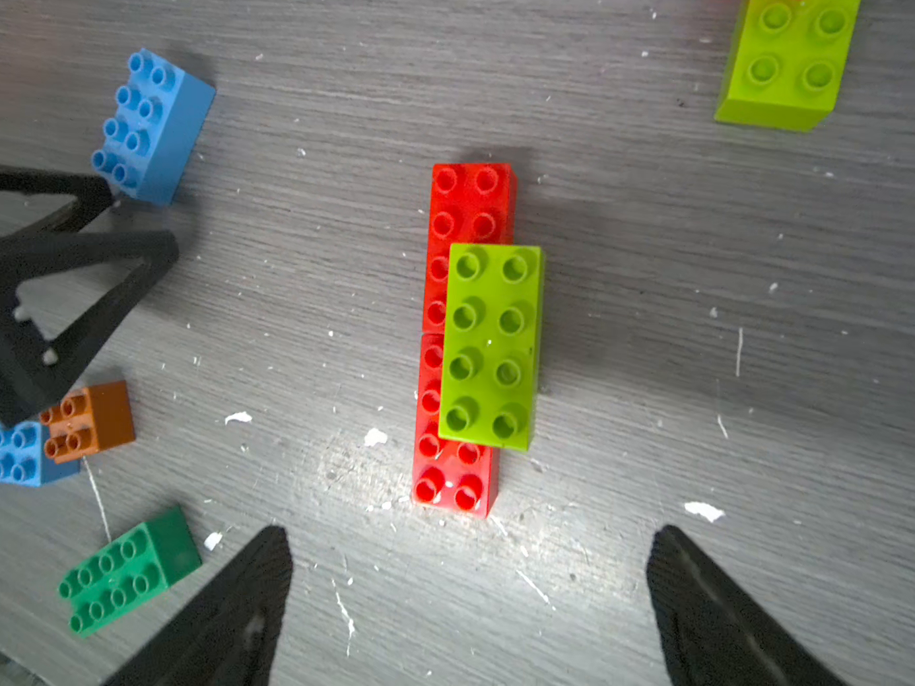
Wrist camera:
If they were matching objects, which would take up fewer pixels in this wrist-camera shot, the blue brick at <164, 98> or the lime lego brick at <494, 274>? the blue brick
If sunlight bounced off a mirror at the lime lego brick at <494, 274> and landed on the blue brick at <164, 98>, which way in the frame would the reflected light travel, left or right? left
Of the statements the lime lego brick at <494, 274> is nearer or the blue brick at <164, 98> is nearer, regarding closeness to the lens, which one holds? the lime lego brick is nearer
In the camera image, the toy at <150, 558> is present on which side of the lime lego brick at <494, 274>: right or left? left
